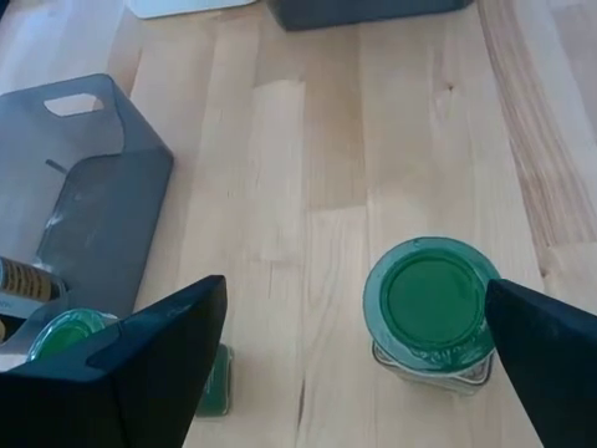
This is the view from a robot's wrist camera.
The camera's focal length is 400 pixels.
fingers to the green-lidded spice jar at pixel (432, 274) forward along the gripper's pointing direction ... 2.2 cm.
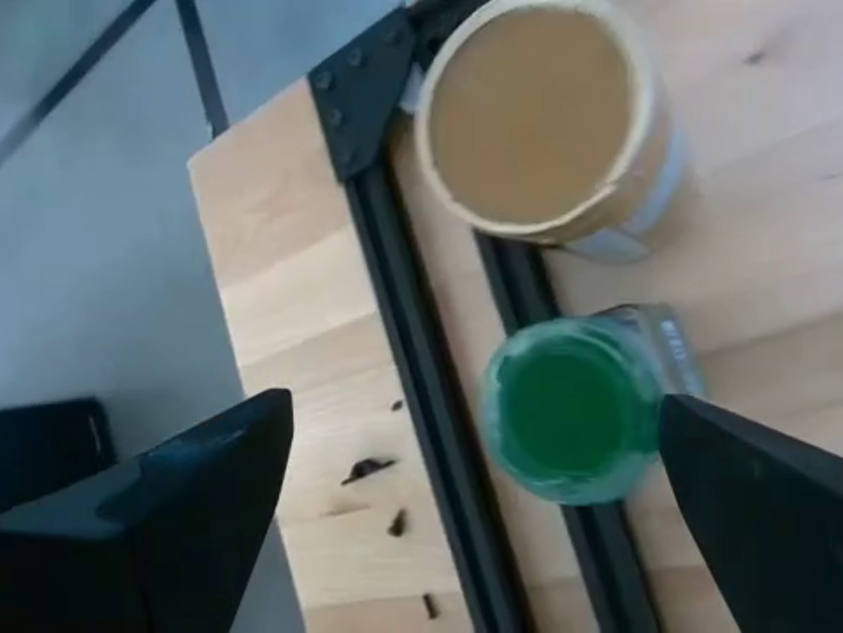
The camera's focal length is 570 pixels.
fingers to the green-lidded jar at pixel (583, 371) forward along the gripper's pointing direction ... 3.0 cm.
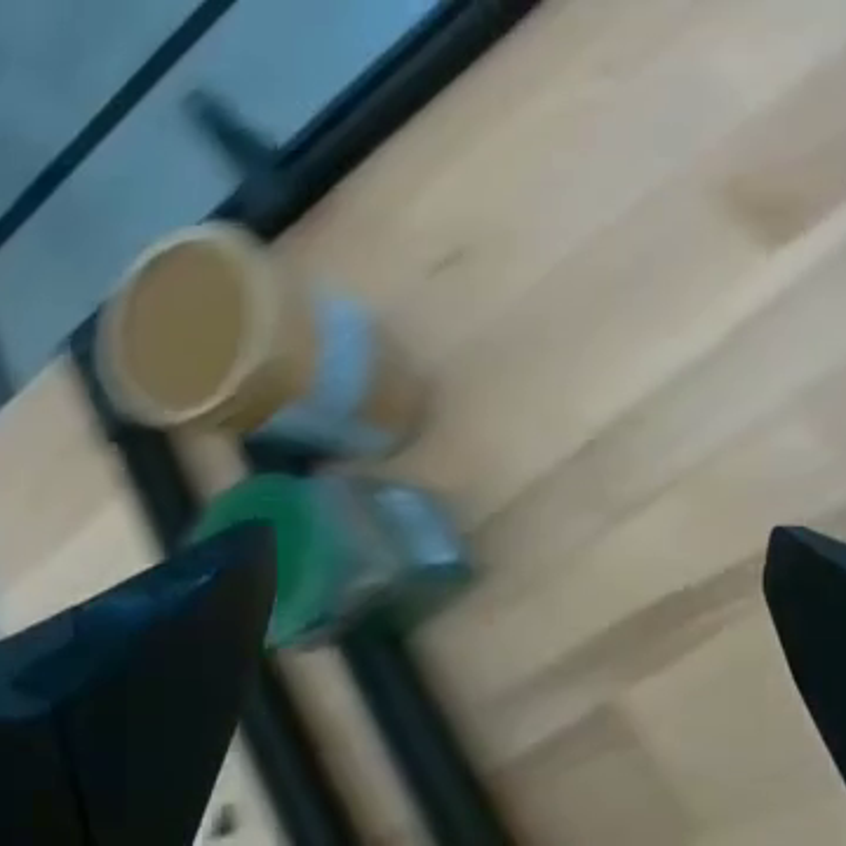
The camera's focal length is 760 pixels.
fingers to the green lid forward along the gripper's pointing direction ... 9.2 cm.
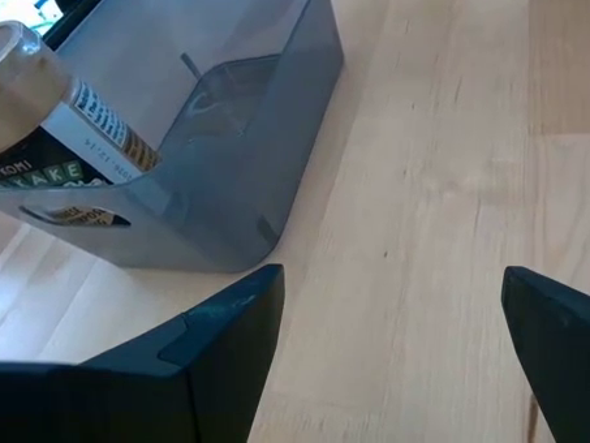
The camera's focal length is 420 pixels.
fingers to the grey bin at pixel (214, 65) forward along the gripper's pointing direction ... 24.9 cm.
